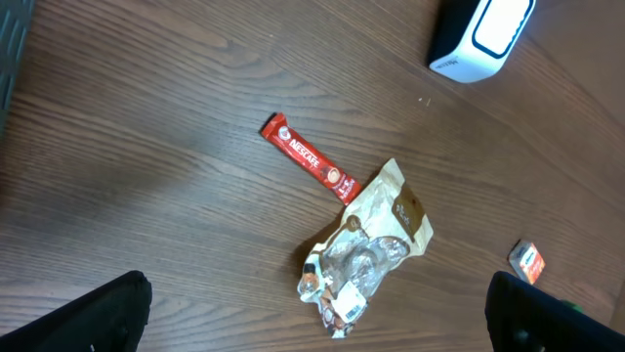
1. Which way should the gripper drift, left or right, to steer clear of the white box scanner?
Left
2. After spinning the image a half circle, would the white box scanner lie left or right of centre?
Left
